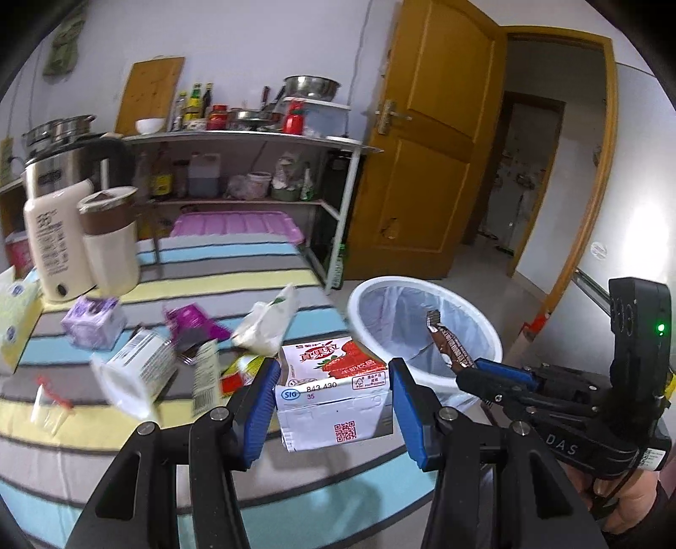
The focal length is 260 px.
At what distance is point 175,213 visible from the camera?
1.086 meters

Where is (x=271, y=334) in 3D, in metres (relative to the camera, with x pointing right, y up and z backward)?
(-0.062, -0.038, -0.243)

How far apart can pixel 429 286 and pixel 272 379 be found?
1.333ft

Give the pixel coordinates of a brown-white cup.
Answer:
(109, 241)

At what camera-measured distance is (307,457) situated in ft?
0.579

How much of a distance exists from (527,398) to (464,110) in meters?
1.555

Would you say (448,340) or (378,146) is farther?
(378,146)

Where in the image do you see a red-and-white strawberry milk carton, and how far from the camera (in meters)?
(333,388), 0.105 meters

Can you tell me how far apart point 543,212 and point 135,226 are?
2.790m

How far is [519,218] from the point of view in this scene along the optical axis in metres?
2.964

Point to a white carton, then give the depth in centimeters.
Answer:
(135, 371), 14.7 centimeters

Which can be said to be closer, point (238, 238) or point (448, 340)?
point (448, 340)

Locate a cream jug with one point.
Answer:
(55, 244)

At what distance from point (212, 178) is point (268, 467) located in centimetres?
121.6

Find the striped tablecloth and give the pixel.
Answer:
(126, 422)

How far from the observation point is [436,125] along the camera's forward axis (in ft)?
3.482

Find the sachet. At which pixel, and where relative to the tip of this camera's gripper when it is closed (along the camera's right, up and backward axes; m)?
(450, 343), offset (0.089, -0.002, -0.053)

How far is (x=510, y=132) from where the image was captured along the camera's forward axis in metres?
2.173

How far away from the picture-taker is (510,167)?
2494 mm

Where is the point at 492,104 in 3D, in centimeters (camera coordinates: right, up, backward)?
(95.9, 116.9, -104.1)

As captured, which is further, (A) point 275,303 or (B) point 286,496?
(A) point 275,303

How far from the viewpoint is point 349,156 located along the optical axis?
1.306 meters

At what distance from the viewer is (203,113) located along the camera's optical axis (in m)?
0.905
